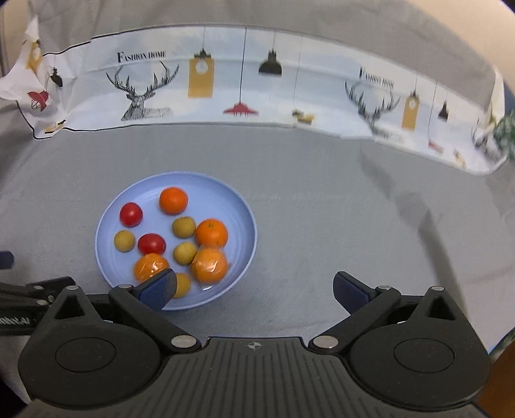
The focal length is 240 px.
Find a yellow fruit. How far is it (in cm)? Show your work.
Location: (185, 251)
Edges: (175, 247), (193, 258)
Size in pixels = √((193 − 175)² + (258 − 247)²) = 21 px
Actual size ≈ 2.3 cm
Depth = focal length × actual size ÷ size in pixels = 240 × 2.3 ÷ 21 = 26.3 cm
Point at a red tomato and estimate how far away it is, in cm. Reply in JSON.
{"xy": [131, 213], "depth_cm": 27.3}
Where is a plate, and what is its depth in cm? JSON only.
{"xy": [210, 198], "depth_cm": 32.6}
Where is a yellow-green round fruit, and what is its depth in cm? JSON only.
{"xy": [124, 238], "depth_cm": 25.3}
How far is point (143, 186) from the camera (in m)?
0.31
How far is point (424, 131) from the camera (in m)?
0.61
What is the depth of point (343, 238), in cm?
32.5
